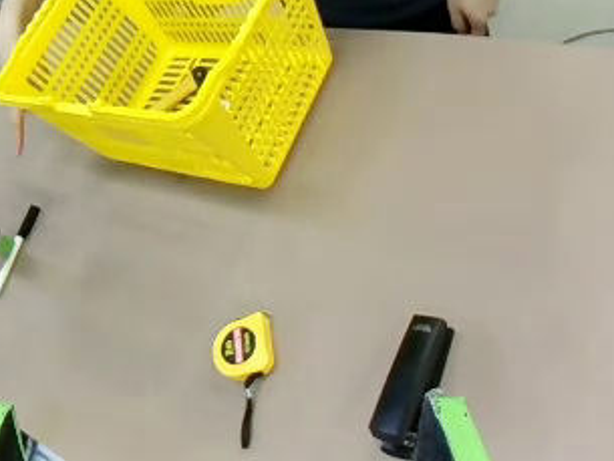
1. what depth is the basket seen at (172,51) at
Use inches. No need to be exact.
Around 37 in
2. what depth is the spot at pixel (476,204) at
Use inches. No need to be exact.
Around 26 in
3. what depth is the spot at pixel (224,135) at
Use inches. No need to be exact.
Around 27 in
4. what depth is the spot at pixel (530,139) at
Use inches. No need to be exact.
Around 26 in
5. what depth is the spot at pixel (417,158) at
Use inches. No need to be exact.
Around 28 in
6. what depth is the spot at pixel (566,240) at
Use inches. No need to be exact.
Around 24 in
